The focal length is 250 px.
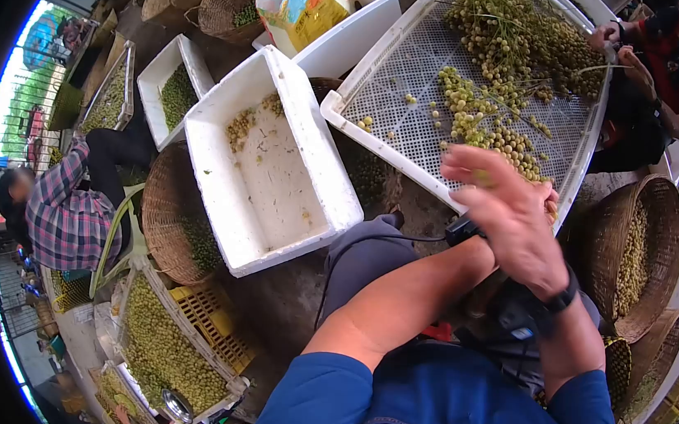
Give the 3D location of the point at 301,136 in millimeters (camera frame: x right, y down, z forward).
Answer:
(-71, -137, 443)

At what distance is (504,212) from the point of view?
0.172m

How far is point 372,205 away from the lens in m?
0.781

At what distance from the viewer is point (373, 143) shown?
1.617ft

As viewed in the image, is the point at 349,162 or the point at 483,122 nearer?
the point at 483,122

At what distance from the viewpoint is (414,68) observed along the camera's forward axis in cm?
50.4

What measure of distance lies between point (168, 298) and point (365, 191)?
75.1 centimetres

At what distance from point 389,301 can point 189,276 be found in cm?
83.8

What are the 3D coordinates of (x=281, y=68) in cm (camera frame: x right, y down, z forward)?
(-12.6, -29.2, 45.2)

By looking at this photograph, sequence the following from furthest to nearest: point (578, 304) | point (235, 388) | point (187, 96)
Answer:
point (187, 96) → point (235, 388) → point (578, 304)

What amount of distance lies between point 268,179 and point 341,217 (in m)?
0.296

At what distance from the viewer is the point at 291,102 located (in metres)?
0.444

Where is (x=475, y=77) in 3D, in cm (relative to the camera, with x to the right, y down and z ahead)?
(32.0, -32.6, 48.1)

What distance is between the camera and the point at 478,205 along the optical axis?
0.183 m

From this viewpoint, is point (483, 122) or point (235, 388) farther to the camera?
point (235, 388)

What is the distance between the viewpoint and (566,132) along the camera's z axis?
428 mm

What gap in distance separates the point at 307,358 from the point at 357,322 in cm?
7.0

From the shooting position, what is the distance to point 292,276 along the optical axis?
2.989 feet

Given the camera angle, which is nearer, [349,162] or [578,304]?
[578,304]

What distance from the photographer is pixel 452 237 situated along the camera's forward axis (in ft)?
1.051

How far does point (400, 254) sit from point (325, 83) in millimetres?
575

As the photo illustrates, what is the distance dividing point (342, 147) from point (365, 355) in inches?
26.77

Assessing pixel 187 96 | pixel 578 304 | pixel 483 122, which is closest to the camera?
pixel 578 304
